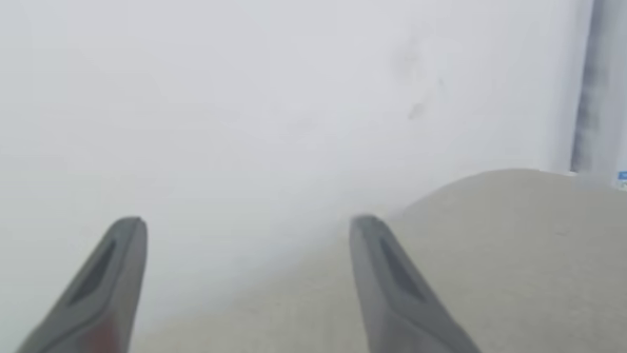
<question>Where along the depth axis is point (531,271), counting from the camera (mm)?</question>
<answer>~464 millimeters</answer>
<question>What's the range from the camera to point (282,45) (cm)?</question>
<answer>~58.8 centimeters</answer>
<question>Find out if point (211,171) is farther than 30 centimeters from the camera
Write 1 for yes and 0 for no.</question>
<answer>1</answer>
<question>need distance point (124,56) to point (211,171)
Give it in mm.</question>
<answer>~156 millimeters</answer>
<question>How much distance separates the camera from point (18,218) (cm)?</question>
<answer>~46.8 centimeters</answer>
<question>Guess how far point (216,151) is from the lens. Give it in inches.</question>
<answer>~22.5 inches</answer>
